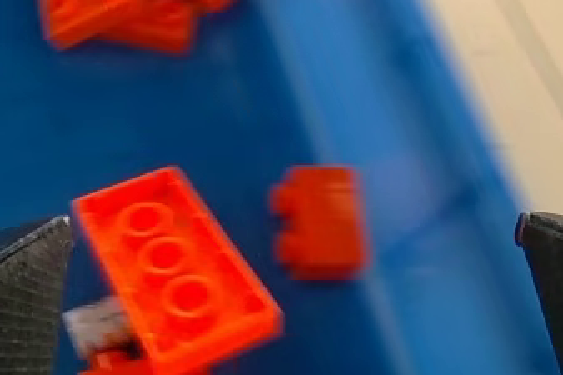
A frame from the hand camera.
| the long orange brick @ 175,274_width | 1.2 in. |
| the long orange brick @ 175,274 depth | 6.1 in. |
